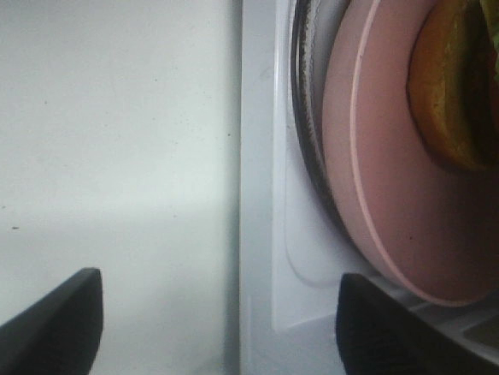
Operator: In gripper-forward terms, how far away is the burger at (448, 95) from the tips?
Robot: 10.9 centimeters
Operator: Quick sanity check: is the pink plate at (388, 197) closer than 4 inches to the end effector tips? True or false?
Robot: False
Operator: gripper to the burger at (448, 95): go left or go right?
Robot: Right
